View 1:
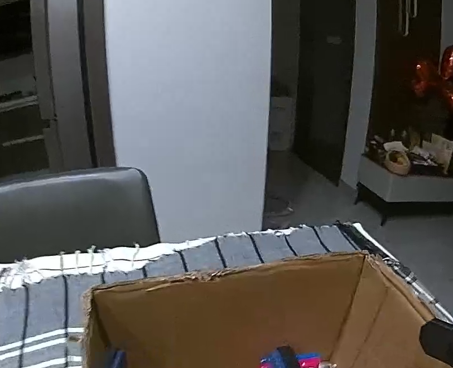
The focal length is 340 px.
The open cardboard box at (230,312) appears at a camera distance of 0.25m.
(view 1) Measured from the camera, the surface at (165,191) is 1.34m away.
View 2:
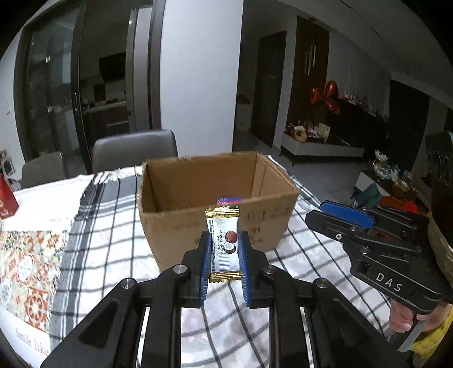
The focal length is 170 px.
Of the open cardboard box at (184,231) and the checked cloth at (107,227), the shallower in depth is the open cardboard box.
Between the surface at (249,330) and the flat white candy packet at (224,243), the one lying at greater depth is the surface at (249,330).
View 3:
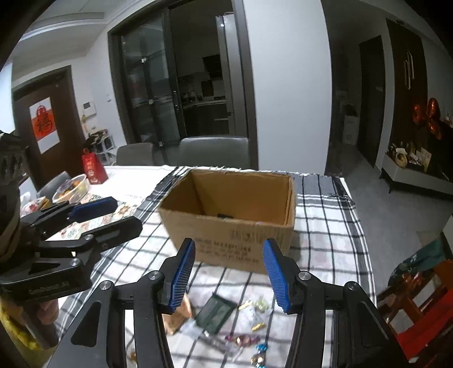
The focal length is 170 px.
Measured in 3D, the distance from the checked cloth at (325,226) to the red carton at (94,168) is 1.06m.
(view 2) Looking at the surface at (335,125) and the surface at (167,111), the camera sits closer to the surface at (167,111).
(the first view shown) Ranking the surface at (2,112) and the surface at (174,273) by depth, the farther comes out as the surface at (2,112).
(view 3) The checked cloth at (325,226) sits 0.40m from the camera.
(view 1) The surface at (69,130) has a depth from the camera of 1.31m.
